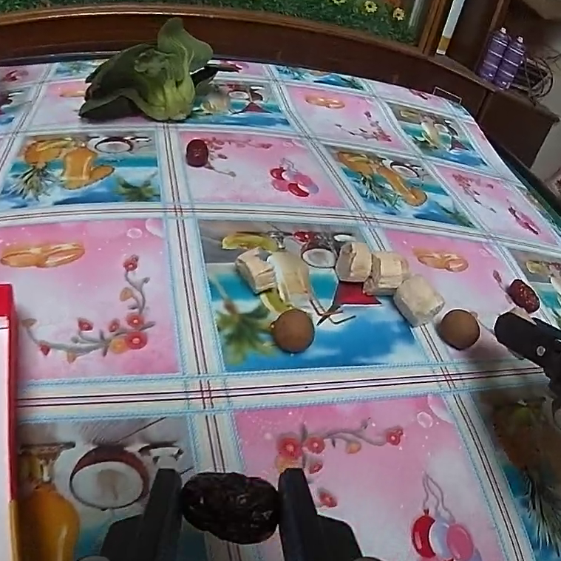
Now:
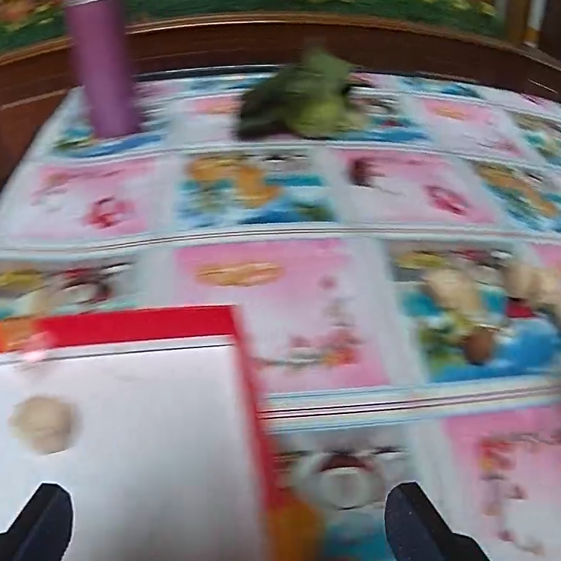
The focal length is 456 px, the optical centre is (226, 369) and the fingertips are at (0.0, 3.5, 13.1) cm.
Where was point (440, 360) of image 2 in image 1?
[241, 346]
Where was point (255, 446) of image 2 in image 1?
[9, 435]
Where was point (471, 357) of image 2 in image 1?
[281, 344]
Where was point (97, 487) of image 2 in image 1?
out of view
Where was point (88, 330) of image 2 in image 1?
out of view
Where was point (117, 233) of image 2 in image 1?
out of view
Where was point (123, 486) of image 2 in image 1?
out of view
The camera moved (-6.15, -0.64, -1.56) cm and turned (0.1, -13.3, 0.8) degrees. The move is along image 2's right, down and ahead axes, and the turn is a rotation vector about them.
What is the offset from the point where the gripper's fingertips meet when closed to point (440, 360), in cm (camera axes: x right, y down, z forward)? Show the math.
Same point in image 1: (241, 346)
Lens distortion: too large to triangulate
Depth ≈ 24.6 cm
Right of the camera ≈ 12.5 cm
Down from the camera ≈ -0.6 cm
From the fingertips = (right, down, depth) − fingertips = (12.5, -0.6, 24.6) − (0.0, 3.5, 13.1) = (12.5, -4.1, 11.5) cm
If I closed now, would that point be between the fingertips? no
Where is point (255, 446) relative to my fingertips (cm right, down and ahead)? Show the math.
Same point in image 1: (9, 435)
Lens distortion: too large to triangulate
Depth ≈ 21.0 cm
Right of the camera = (x − centre x) × depth / focal length = (255 − 226) × 21.0 / 456 = 1.3 cm
Down from the camera = (y − centre y) × depth / focal length = (446 − 369) × 21.0 / 456 = 3.5 cm
From the fingertips = (right, down, depth) − fingertips = (1.3, 3.5, 21.0) − (0.0, 3.5, 13.1) = (1.3, 0.0, 7.9) cm
If I closed now, would that point be between the fingertips? no
